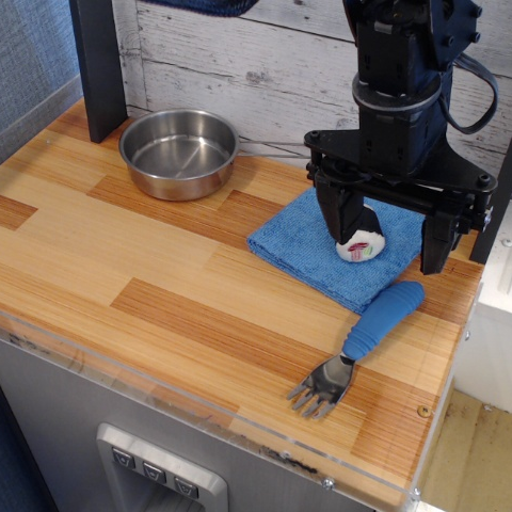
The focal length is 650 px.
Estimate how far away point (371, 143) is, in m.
0.315
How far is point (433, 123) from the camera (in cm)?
31.7
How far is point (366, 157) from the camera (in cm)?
32.4
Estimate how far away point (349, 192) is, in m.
0.362
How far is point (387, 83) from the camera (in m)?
0.286
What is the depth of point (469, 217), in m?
0.320
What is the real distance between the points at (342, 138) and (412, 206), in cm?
5.1
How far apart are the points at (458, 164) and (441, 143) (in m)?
0.019
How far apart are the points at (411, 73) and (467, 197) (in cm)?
7.6
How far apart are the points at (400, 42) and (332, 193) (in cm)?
10.1
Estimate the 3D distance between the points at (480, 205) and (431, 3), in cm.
10.6
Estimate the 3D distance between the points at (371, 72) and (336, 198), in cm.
8.3
